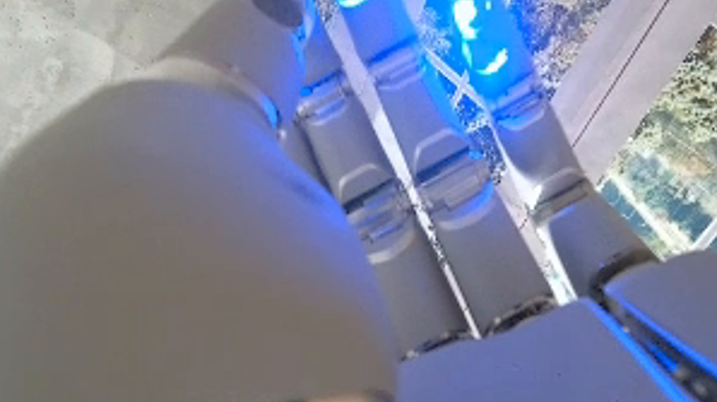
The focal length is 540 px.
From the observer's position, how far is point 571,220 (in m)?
0.111

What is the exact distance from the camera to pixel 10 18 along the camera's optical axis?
875mm

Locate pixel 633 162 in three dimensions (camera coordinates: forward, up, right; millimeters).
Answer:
(524, 36, 285)

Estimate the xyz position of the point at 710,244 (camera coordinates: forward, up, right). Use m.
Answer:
(0.470, -0.038, 0.334)

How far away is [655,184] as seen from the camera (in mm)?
508

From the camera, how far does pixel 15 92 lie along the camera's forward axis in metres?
0.946

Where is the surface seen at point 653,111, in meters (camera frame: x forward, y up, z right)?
(0.509, 0.082, 0.296)

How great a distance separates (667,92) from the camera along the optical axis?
499 mm

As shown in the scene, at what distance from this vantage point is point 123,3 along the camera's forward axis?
0.950 metres

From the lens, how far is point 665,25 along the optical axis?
50.0 cm

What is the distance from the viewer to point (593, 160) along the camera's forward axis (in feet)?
1.827

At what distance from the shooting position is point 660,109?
0.504 meters
